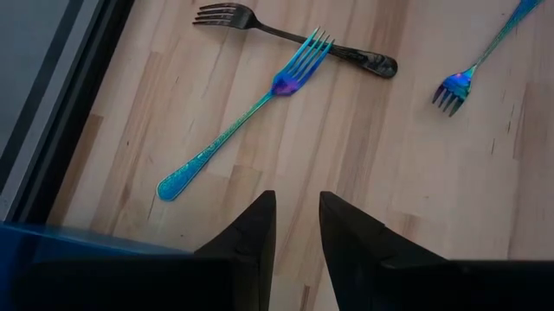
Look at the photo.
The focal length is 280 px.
camera to pixel (x=325, y=272) distance pls
A: 0.462 metres
B: 0.111 metres
C: 0.227 metres
C

What distance separates pixel (x=221, y=187) from the camera?
A: 0.061 metres
B: 0.499 metres
C: 0.248 metres
D: 0.123 metres
C

Tell me how far into the scene pixel (x=281, y=289) sits, measured from the camera.
A: 0.227 metres
B: 0.118 metres
A

Please compute the straight-line distance between pixel (x=300, y=284) and pixel (x=281, y=289).
A: 0.016 metres
B: 0.031 metres
A

Estimate how far from the lens pixel (x=228, y=142) is.
A: 2.641 metres
B: 0.255 metres
C: 0.556 metres
D: 1.212 metres
B

How long would a straight line from pixel (x=527, y=254) to pixel (x=326, y=296) be?
A: 0.161 metres
B: 0.256 metres
A

